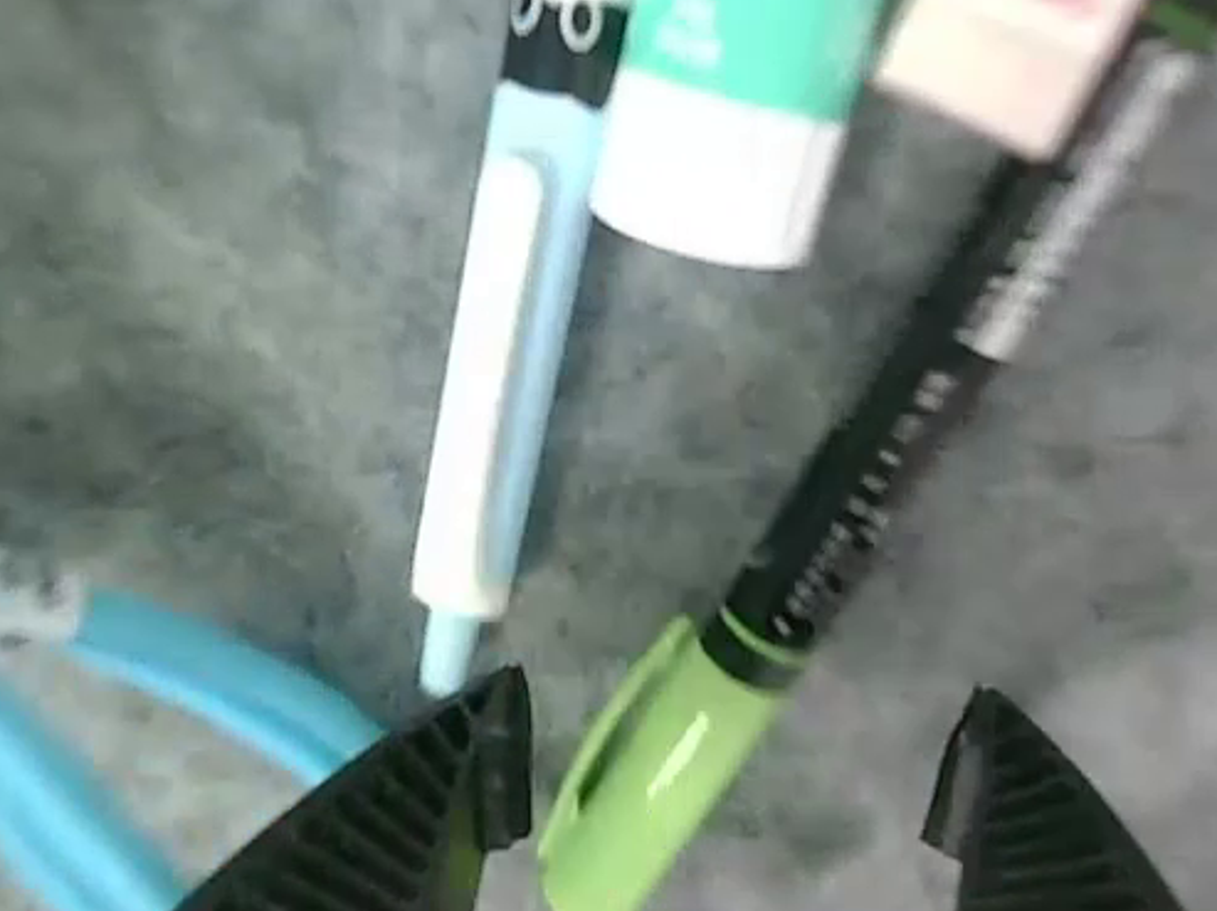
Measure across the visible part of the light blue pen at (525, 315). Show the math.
True size ≈ 1.1 cm
Opposite edges: (457, 303), (569, 324)
Size in pixels = sqrt((569 - 457)^2 + (324 - 303)^2) = 114 px
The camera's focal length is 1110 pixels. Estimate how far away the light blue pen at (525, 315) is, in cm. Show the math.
Distance = focal length * true size / size in pixels = 1110 * 1.1 / 114 = 10.7 cm
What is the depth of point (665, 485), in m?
0.120
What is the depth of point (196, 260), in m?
0.111
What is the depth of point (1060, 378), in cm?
11.3
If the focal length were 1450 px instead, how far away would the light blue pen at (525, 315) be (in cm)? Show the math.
Distance = focal length * true size / size in pixels = 1450 * 1.1 / 114 = 14.0 cm
